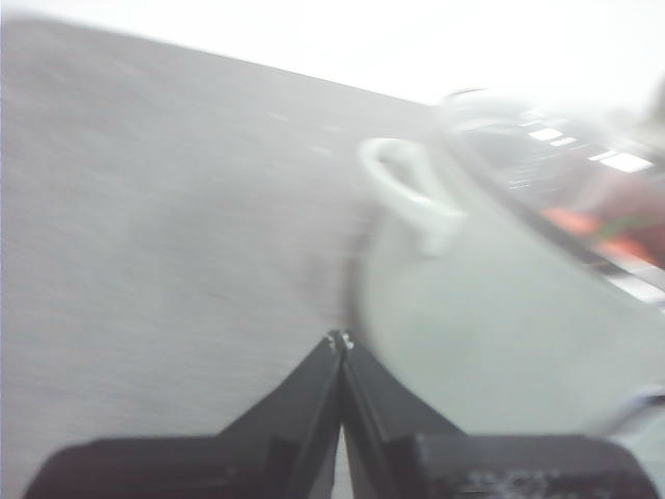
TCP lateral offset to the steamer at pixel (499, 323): right by 6.6 centimeters
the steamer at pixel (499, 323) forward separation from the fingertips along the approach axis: 5.8 centimeters
